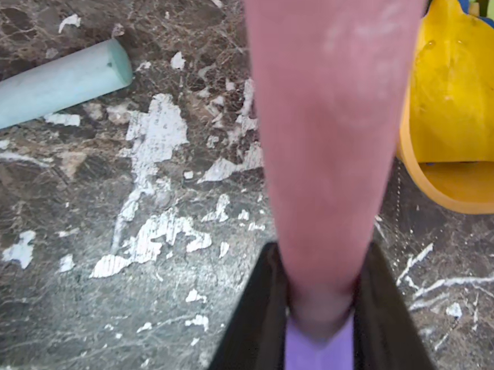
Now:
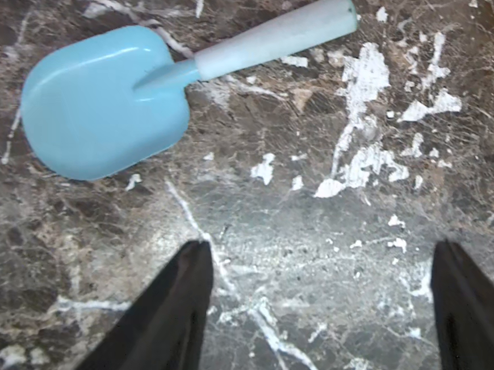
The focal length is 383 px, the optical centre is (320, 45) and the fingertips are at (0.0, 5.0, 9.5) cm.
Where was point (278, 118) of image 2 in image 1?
[39, 188]
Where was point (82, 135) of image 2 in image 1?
out of view
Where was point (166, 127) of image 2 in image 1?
out of view
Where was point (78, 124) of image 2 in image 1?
out of view
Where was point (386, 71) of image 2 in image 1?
[184, 125]
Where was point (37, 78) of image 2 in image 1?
out of view
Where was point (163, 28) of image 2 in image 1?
out of view
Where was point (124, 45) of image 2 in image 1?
out of view
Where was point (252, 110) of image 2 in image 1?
[4, 180]
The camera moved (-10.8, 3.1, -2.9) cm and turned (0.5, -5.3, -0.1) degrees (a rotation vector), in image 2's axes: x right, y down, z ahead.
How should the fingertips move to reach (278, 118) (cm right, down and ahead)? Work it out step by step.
Same point in image 1: (39, 188)
Lens distortion: small
Corrected for the turn = (39, 188) rotated by (-0.5, 5.3, 0.1) degrees = (89, 183)
Disparity in x = 89 - 278 = -189 px
Pixels from centre = 89 - 320 = -231 px
Depth = (focal length × move right - pixels from centre × move ahead) / disparity = (383 × (-10.8) - (-231) × (-2.9)) / (-189) = (-4136.4 - 669.9) / (-189) = -4806.3 / (-189) = 25.4 cm
Right of the camera ≈ -2.8 cm
Down from the camera ≈ 4.6 cm
From the fingertips = (right, down, depth) - fingertips = (-2.8, 4.6, 25.4) - (0.0, 5.0, 9.5) = (-2.8, -0.4, 15.9) cm
Between the fingers? no
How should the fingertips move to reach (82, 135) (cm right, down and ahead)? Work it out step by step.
Same point in image 1: out of view, so can't triangulate
Depth by eye ≈ 22.2 cm
Right of the camera ≈ -13.8 cm
Down from the camera ≈ 4.9 cm
From the fingertips = (right, down, depth) - fingertips = (-13.8, 4.9, 22.2) - (0.0, 5.0, 9.5) = (-13.8, -0.1, 12.7) cm
Between the fingers? no
